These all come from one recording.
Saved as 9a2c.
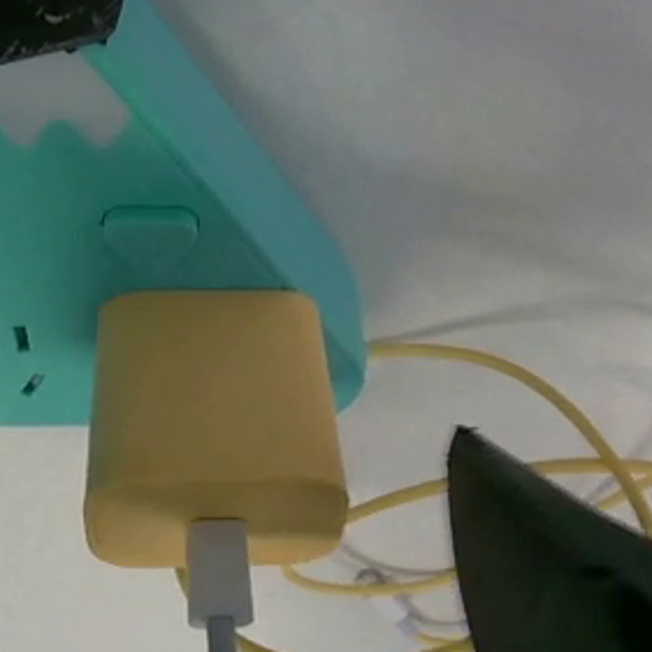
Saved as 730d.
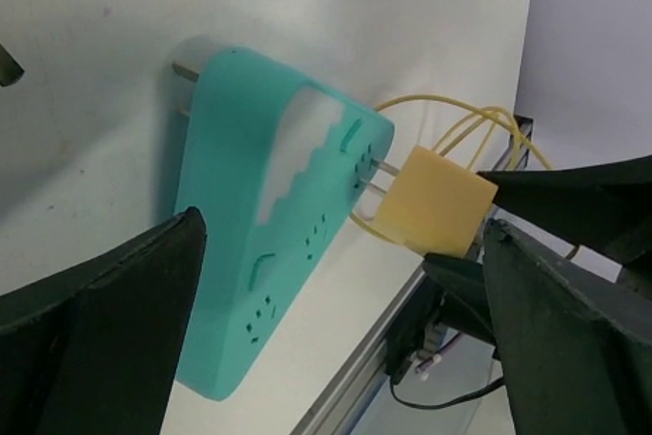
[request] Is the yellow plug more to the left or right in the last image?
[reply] Right
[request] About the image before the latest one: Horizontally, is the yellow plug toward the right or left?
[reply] Left
